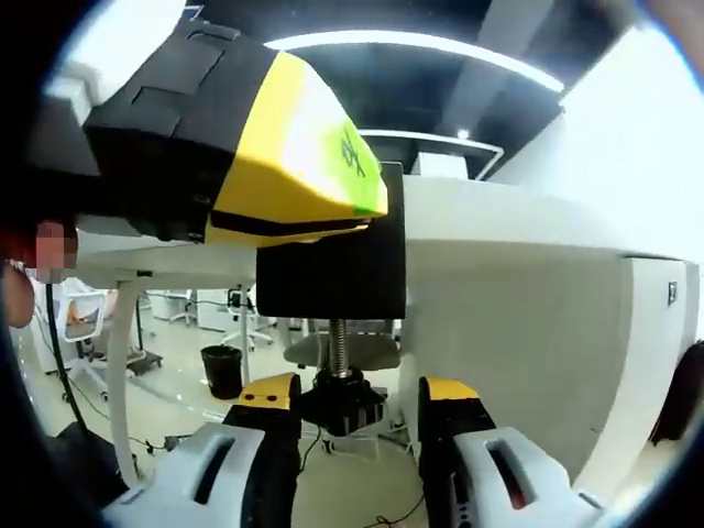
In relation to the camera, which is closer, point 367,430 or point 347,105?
point 367,430

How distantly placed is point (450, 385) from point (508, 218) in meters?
0.073

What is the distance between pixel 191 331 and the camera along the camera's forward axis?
2.415 m

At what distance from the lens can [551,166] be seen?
2.080 metres

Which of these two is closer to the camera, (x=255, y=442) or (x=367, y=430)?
(x=255, y=442)

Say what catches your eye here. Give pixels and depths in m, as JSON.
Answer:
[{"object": "white desk", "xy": [517, 237], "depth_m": 0.074}, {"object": "black knob", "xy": [339, 407], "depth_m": 0.081}, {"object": "threaded screw", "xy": [338, 347], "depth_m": 0.093}]

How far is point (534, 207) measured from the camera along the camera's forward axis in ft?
0.250

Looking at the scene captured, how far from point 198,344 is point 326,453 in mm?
2072

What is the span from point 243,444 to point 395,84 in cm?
315.2

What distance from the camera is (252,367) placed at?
5.371 feet

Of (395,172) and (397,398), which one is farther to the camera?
(397,398)

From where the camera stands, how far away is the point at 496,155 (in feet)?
10.759

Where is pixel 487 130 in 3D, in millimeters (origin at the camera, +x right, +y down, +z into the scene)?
(1959, -2090, 2814)

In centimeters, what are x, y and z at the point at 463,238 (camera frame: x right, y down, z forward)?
(3.4, -0.9, 7.3)

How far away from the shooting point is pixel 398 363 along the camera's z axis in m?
0.891

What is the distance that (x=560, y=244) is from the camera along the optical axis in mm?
76

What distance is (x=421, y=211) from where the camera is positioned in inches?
2.89

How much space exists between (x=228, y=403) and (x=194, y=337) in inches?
69.98
